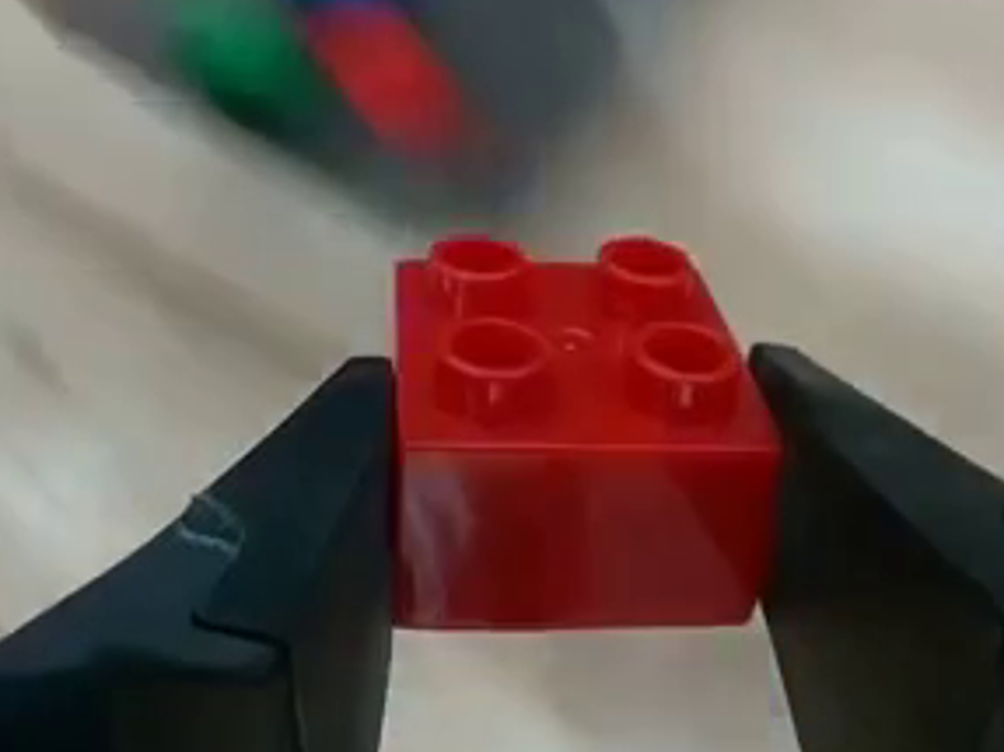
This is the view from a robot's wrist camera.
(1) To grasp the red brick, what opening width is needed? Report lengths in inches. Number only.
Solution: 1
